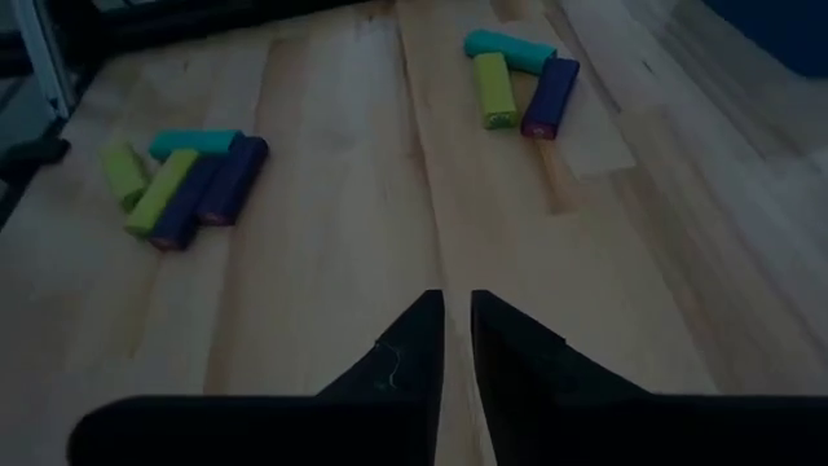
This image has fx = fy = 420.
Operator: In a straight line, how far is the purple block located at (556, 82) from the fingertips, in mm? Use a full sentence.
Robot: The separation between the fingertips and the purple block located at (556, 82) measures 251 millimetres.
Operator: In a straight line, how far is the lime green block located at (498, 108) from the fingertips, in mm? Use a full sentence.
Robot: The separation between the fingertips and the lime green block located at (498, 108) measures 221 millimetres.
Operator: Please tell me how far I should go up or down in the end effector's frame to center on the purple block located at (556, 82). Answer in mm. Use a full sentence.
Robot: In gripper coordinates, the vertical correction needed to align with the purple block located at (556, 82) is 53 millimetres up.
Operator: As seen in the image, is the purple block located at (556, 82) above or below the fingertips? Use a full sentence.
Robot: The purple block located at (556, 82) appears above the fingertips in the image.
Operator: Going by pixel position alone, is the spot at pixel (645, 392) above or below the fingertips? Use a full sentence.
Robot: In the shot, the spot at pixel (645, 392) is below the fingertips.
